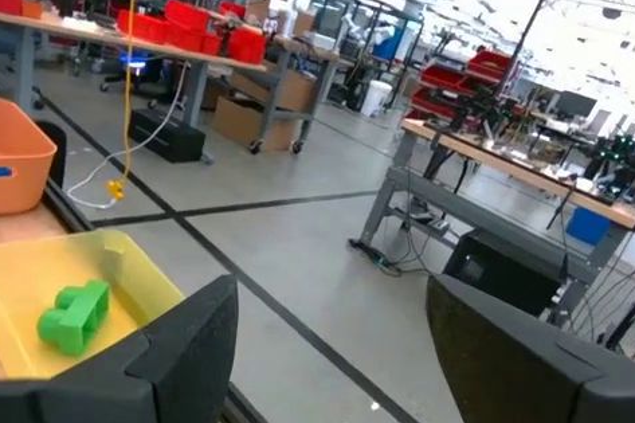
Query: Which gripper side, left or right, should face the green block at (67, 324) for a sideways push, as the camera sees it?
Result: left
Query: Would turning the camera right swing it away from or toward the yellow bin at (26, 269)?
Result: away from
